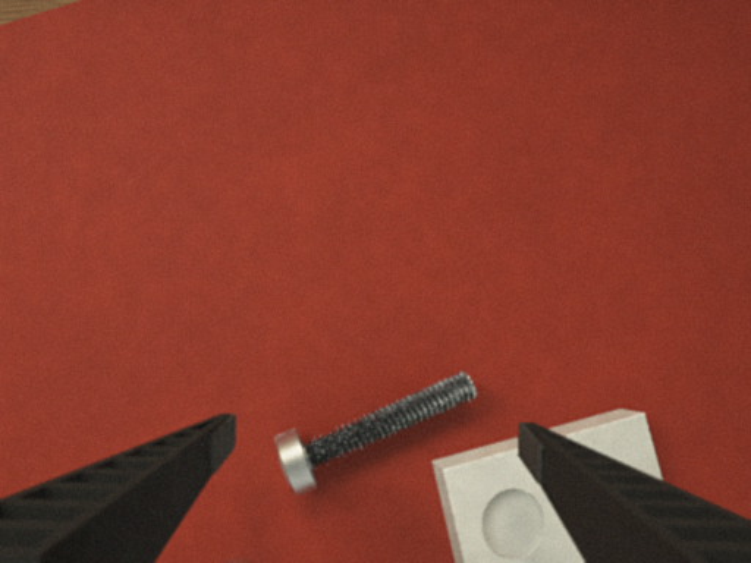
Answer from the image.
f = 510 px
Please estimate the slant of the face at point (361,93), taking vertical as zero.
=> 90 deg
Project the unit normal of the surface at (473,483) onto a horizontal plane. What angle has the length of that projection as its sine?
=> 0 deg
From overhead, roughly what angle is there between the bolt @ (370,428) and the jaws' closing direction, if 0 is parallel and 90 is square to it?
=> 24 deg
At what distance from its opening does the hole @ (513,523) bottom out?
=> 0.5 centimetres
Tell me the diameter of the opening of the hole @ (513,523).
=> 2.6 centimetres
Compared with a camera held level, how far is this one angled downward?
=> 78 deg
